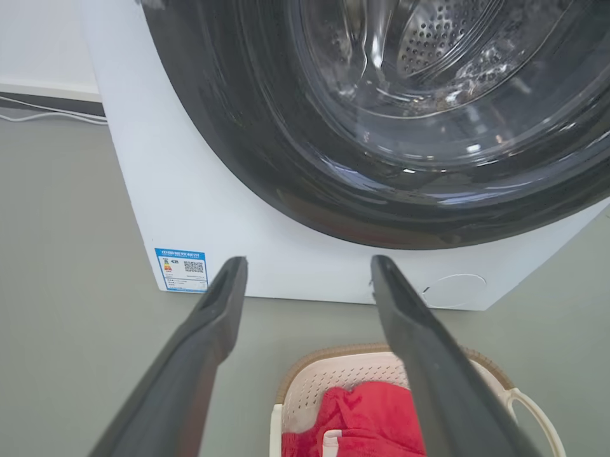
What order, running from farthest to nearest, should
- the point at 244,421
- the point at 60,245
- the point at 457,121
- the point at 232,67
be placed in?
the point at 60,245 > the point at 244,421 > the point at 457,121 > the point at 232,67

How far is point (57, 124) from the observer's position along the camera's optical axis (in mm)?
698

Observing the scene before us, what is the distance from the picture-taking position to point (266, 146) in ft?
0.914

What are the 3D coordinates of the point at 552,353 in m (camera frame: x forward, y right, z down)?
(0.560, 0.464, 0.235)

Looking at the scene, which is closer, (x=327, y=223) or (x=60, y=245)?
(x=327, y=223)

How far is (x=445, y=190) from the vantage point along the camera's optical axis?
1.060 feet

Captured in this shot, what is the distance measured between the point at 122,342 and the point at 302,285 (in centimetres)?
28.8

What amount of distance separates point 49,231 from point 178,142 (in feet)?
1.641

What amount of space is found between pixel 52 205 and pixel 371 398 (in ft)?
2.315

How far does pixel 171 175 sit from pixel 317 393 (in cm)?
30.7

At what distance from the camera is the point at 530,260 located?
485mm

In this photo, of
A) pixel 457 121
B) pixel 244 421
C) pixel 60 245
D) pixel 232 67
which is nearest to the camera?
pixel 232 67

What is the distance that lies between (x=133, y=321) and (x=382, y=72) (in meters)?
0.508

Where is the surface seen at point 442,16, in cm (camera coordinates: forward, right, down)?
(25.7, 12.0, -18.5)

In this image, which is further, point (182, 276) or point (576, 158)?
point (182, 276)

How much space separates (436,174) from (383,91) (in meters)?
0.103

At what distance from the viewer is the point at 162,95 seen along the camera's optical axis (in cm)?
26.2

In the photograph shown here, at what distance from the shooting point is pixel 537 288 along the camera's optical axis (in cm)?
66.9

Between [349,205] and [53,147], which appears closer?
[349,205]

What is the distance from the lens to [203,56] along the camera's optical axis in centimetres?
21.9

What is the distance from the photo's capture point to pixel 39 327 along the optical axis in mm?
480

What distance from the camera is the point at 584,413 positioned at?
486 millimetres

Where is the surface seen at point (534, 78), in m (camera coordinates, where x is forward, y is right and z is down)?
(0.291, 0.229, -0.150)
